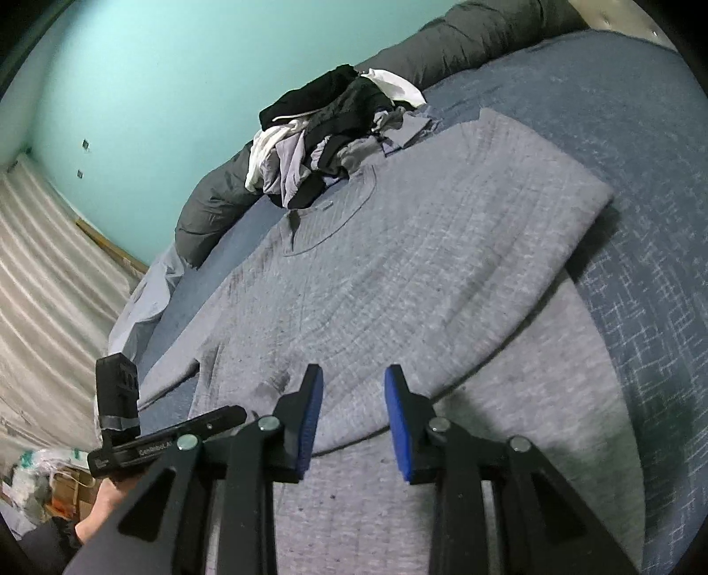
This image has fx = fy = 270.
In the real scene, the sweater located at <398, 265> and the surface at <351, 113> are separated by 14.8in, point to point.
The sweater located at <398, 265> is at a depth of 8.5in.
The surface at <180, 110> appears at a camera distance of 32.1in.
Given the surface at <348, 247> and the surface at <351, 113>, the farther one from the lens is the surface at <351, 113>.
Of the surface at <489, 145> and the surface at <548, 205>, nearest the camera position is the surface at <548, 205>.
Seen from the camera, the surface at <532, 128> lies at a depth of 8.5in.
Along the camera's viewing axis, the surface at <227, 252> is 28.8in out.
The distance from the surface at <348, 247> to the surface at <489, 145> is 7.3in.
